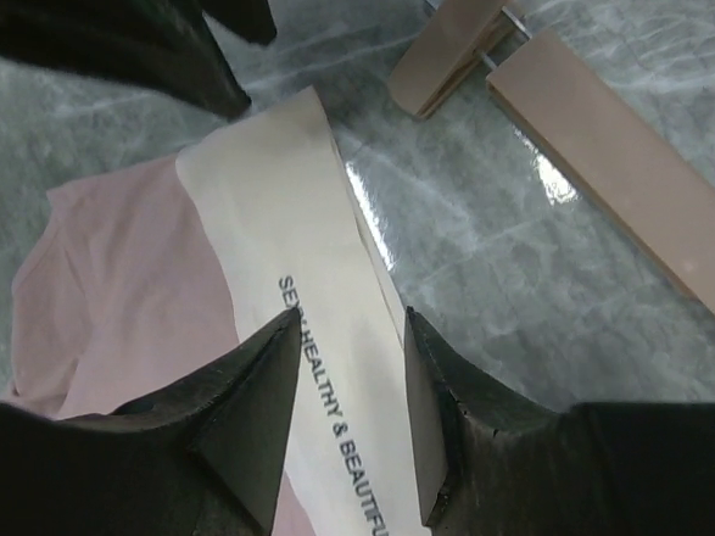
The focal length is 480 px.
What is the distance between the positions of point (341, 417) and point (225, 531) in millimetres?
139

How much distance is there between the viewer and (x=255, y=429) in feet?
0.32

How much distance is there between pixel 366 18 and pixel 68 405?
258 millimetres

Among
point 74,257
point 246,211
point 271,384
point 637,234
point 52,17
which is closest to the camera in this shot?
point 271,384

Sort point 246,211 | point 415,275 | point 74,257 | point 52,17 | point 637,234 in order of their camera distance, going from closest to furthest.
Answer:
point 52,17, point 637,234, point 415,275, point 246,211, point 74,257

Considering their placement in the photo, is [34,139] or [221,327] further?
[34,139]

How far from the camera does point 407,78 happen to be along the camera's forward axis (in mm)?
193

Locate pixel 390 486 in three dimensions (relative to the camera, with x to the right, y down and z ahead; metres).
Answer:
(0.014, 0.095, 0.208)

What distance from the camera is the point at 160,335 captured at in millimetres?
248

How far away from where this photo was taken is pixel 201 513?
68 mm

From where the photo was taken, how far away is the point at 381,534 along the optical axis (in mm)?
210

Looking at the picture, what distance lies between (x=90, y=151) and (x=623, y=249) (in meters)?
0.27

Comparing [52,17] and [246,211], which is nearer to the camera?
[52,17]

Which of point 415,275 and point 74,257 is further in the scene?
point 74,257

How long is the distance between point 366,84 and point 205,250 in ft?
0.36

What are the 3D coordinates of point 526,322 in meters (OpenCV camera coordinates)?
(0.067, 0.021, 0.187)

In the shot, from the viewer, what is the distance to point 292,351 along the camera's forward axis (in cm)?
13.9

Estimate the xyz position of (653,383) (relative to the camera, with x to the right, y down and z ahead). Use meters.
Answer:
(0.108, 0.042, 0.172)

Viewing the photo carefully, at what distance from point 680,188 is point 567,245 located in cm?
4.2

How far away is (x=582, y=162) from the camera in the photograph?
0.575ft

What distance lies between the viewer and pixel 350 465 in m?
0.21

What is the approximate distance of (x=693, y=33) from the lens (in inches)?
6.39
